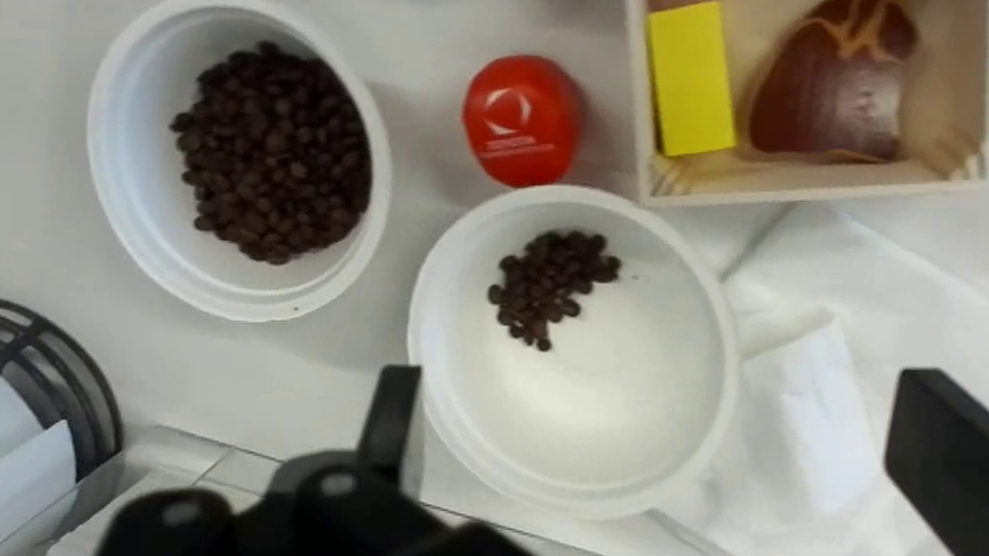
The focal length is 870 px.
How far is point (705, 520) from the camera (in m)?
0.443
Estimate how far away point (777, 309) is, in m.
0.401
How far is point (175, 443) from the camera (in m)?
0.530
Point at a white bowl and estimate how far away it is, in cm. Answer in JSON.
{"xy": [196, 26], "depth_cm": 39.9}
